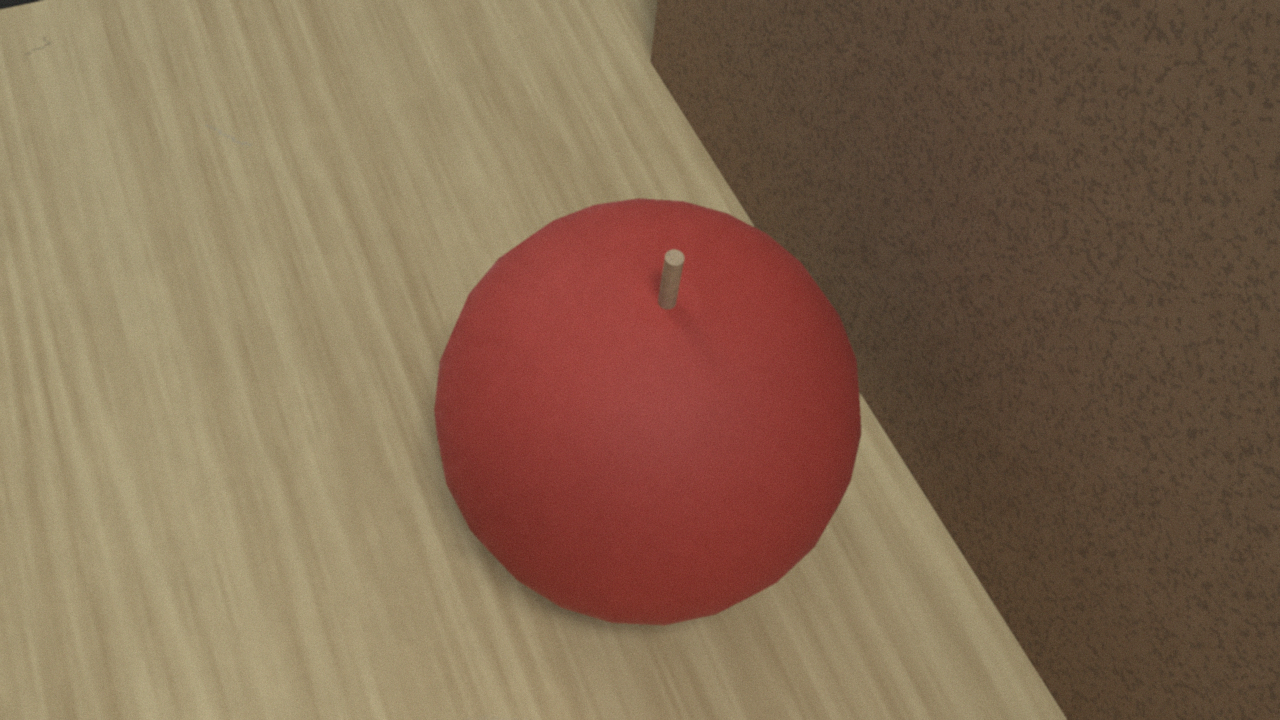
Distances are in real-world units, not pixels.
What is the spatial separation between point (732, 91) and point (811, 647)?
10.3 centimetres

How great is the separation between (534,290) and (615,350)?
16mm

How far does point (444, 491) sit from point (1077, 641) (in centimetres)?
10.5

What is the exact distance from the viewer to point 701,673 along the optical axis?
0.701 feet

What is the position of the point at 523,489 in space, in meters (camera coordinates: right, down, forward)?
(-0.016, 0.017, 0.178)

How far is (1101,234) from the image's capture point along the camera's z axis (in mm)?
165

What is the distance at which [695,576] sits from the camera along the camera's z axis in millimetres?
181

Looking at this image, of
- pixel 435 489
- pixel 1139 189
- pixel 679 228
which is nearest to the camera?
pixel 1139 189

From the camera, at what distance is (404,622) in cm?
21.4

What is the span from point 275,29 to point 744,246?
0.453 ft

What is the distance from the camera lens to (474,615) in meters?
0.216

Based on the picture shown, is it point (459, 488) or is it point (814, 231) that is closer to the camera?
point (459, 488)

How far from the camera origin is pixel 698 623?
0.218m

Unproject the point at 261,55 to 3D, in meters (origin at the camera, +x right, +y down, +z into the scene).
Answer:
(-0.078, -0.063, 0.275)

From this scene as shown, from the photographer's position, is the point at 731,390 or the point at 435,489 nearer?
the point at 731,390

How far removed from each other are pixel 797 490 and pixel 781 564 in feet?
0.043

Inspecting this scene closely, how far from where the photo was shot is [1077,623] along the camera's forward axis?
0.661ft

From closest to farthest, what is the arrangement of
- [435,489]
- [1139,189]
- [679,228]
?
1. [1139,189]
2. [679,228]
3. [435,489]

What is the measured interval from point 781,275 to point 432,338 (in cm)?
8.0

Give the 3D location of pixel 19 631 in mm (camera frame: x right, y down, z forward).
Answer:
(-97, 42, 208)

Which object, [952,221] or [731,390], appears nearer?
[731,390]

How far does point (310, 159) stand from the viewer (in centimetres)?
26.2

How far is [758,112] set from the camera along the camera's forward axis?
0.795 ft
